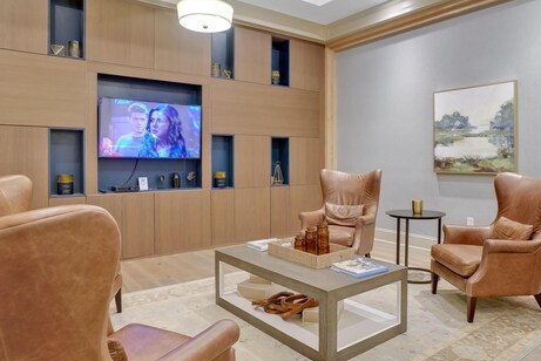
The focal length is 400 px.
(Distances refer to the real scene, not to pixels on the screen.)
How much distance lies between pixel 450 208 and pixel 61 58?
4.67 meters

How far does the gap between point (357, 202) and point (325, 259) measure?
1.93 metres

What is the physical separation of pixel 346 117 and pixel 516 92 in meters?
2.57

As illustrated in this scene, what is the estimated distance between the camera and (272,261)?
2881mm

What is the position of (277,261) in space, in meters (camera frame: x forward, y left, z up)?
(2.88, -0.06, -0.58)

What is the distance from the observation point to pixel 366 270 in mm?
2510

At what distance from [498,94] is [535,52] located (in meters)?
0.54

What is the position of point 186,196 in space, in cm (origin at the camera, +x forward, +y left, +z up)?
(520, 105, -20)

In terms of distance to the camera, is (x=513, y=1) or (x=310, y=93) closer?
(x=513, y=1)

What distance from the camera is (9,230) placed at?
2.96ft

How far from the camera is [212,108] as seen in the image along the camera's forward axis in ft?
17.8

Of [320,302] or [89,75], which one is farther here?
[89,75]

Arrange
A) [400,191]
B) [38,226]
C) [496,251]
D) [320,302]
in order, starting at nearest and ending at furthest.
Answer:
[38,226] < [320,302] < [496,251] < [400,191]

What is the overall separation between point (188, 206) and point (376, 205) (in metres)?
2.36

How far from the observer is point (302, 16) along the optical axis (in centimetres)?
592

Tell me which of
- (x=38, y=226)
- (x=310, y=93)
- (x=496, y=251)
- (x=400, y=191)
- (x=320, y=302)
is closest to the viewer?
(x=38, y=226)

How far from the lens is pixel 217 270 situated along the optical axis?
3.32 metres

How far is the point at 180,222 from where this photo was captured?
5158 mm

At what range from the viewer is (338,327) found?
2.64 m

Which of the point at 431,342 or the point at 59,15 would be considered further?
the point at 59,15

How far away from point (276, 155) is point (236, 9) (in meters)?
2.20

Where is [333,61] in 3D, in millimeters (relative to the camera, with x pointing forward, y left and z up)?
(6397, -1035, 1925)

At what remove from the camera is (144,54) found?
4938 millimetres
